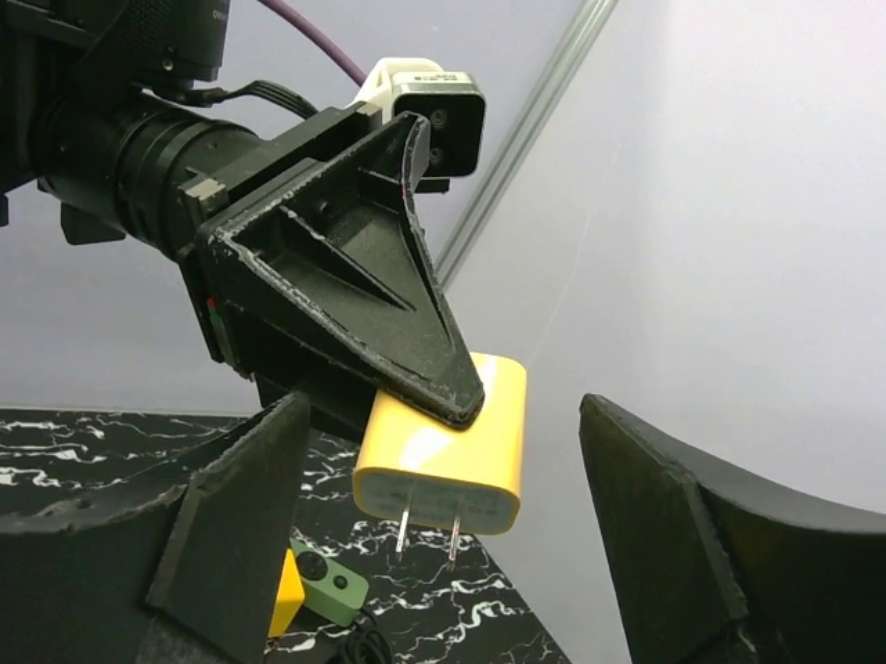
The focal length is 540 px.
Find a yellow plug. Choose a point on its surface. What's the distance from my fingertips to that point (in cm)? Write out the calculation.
Where the fingertips would meet: pixel (441, 408), depth: about 14.9 cm
Yellow plug: pixel (425, 473), depth: about 12.5 cm
Ahead = object depth - fingertip depth = 12.5 - 14.9 = -2.4 cm
Right of the fingertips: about -0.3 cm
Down from the fingertips: about 1.2 cm
Total distance = sqrt(ahead^2 + right^2 + down^2) = sqrt((-2.4)^2 + (-0.3)^2 + 1.2^2) = 2.7 cm
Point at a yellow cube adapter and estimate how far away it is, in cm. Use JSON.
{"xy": [291, 594], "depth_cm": 49.2}
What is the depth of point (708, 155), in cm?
65.4
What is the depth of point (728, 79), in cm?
64.7
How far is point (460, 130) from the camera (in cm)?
24.2
